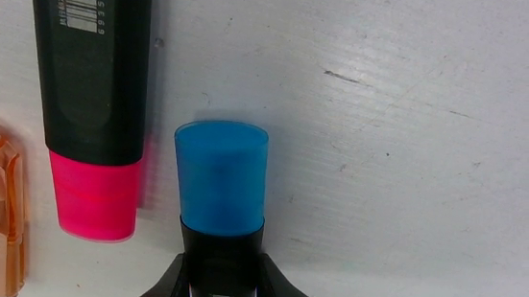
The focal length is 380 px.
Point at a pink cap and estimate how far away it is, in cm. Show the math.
Pixel: (97, 195)
Endpoints: (55, 194), (137, 202)
Size in pixels = √((137 − 55)² + (202 − 194)²) = 82 px
True size ≈ 2.4 cm
Distance = focal length × true size ÷ size in pixels = 380 × 2.4 ÷ 82 = 11.1 cm
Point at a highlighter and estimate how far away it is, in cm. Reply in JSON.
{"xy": [92, 13], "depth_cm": 8.0}
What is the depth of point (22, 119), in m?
0.12
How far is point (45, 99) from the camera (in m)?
0.10
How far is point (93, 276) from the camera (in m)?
0.17
